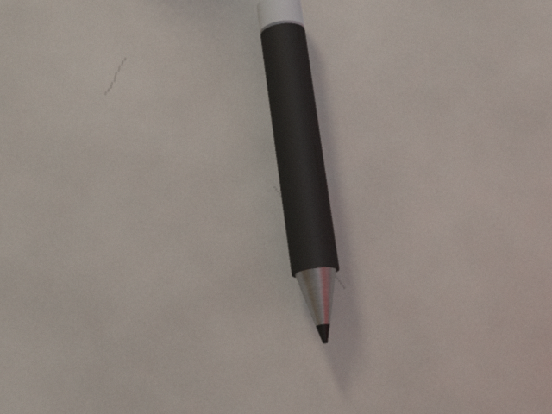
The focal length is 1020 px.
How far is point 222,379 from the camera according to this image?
31.7 centimetres

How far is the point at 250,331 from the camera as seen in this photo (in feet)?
1.055

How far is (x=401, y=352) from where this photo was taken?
0.324 m

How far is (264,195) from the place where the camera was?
33.5 cm

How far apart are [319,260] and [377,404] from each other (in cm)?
4.9

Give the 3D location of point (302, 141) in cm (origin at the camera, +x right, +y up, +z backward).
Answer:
(0.8, 2.1, -32.5)

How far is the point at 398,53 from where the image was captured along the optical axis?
35.4 cm

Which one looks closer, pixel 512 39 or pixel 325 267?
pixel 325 267

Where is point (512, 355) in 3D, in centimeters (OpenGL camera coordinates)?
(7.6, -4.8, -32.7)

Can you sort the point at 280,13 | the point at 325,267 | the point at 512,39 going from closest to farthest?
the point at 325,267, the point at 280,13, the point at 512,39

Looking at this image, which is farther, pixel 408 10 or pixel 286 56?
pixel 408 10

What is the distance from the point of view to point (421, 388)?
0.321m

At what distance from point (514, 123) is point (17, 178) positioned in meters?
0.168

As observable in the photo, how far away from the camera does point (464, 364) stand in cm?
32.5

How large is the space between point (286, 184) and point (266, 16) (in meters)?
0.059

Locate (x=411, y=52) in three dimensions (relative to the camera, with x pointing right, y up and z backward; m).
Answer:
(0.047, 0.054, -0.354)

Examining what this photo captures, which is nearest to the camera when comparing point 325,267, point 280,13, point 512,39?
point 325,267

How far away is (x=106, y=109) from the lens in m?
0.339

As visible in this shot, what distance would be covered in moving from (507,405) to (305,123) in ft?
0.361

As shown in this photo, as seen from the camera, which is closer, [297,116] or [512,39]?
[297,116]

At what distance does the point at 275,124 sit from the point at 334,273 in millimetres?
53

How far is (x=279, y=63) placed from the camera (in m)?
0.333

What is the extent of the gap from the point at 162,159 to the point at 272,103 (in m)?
0.041
